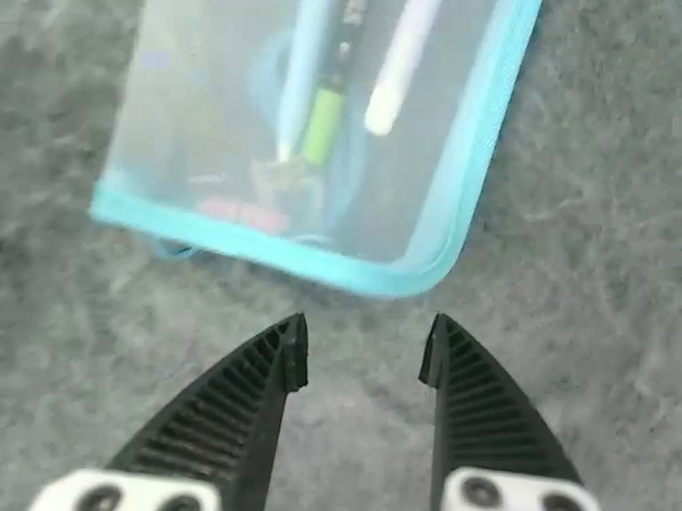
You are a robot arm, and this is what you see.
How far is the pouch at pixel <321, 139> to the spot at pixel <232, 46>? 4.8 cm.
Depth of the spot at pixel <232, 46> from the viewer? 18.3 cm.
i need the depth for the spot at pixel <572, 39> 19.0 cm.
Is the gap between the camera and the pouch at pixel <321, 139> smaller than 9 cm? Nope.
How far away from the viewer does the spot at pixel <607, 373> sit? 22.1 cm.
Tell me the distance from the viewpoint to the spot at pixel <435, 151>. 19.6 cm.
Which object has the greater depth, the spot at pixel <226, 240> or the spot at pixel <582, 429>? The spot at pixel <582, 429>.
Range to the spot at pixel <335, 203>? 19.8 cm.
